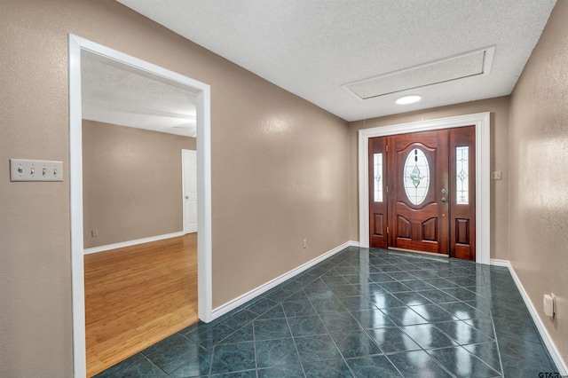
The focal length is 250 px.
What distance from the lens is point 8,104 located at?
1.26m

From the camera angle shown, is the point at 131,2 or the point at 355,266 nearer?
the point at 131,2

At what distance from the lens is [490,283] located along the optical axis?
117 inches

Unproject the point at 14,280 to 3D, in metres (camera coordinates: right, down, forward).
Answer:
(-1.36, 0.46, 1.27)

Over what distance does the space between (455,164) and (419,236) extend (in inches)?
50.5

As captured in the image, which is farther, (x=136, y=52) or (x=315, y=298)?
(x=315, y=298)

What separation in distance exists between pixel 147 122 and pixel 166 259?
2.59 meters

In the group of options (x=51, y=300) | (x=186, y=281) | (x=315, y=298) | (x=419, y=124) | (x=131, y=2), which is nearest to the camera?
(x=51, y=300)

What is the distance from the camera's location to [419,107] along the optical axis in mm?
4016

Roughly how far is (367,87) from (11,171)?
130 inches

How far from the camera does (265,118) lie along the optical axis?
288 cm

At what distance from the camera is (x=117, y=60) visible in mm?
1663

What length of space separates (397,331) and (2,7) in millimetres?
3190

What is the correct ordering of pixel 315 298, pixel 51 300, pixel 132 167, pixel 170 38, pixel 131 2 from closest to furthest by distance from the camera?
pixel 51 300
pixel 131 2
pixel 170 38
pixel 315 298
pixel 132 167

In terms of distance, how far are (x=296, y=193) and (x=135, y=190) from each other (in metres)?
3.74

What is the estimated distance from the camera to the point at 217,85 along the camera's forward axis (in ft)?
7.62

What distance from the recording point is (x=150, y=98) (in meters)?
3.44

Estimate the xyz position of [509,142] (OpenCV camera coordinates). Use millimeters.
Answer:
(3058, -631, 3400)

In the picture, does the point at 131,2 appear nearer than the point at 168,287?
Yes

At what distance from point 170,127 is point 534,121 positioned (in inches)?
217

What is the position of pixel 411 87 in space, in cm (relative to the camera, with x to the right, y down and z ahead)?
(160, -127, 315)

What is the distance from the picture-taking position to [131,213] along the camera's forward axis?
17.0 feet

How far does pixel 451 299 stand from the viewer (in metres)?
2.58
